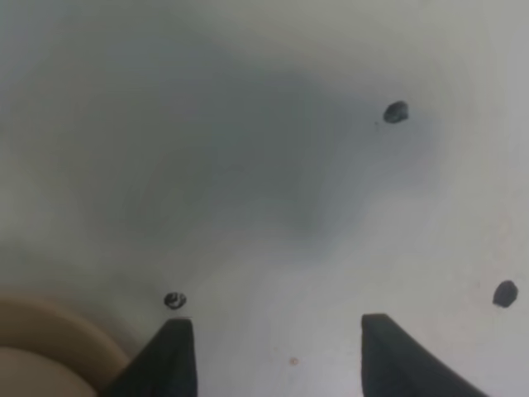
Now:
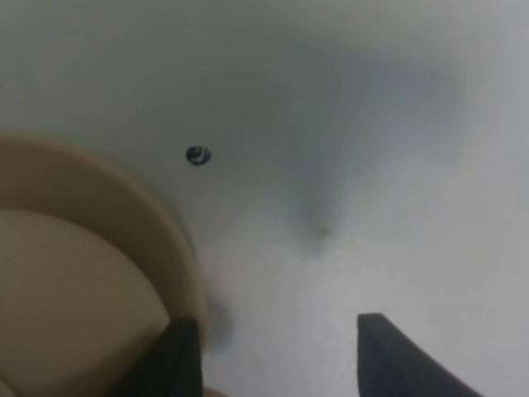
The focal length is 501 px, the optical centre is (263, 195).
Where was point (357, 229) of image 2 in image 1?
[321, 356]
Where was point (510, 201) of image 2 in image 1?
[453, 323]
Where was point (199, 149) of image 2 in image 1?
[176, 295]
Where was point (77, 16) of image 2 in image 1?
[67, 196]
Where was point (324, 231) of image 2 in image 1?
[291, 359]
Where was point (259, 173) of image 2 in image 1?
[229, 311]
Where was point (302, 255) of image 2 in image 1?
[273, 382]
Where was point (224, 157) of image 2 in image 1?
[197, 300]
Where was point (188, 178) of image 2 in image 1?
[167, 320]
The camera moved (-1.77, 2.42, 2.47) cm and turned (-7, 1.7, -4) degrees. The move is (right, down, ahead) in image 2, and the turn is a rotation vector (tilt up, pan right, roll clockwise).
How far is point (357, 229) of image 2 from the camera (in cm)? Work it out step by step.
Match in image 1: (321, 356)
Lens distortion: small
Corrected for the turn = (321, 356) rotated by (7, -1.7, 4) degrees = (296, 293)
Shift in y = 293 − 229 = 64 px
Pixels from centre = 293 − 195 = 98 px
Depth = (focal length × move down − pixels from centre × move ahead) ÷ shift = (501 × 2.42 − 98 × 2.47) ÷ 64 = (1212.42 − 242.06) ÷ 64 = 970.36 ÷ 64 = 15.2 cm
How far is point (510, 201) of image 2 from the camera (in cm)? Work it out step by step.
Match in image 1: (453, 323)
Lens distortion: small
Corrected for the turn = (453, 323) rotated by (7, -1.7, 4) degrees = (425, 270)
Shift in x = 425 − 510 = -85 px
Pixels from centre = 425 − 263 = 162 px
Depth = (focal length × move right − pixels from centre × move ahead) ÷ shift = (501 × (-1.77) − 162 × 2.47) ÷ (-85) = (-886.77 − 400.14) ÷ (-85) = -1286.91 ÷ (-85) = 15.1 cm
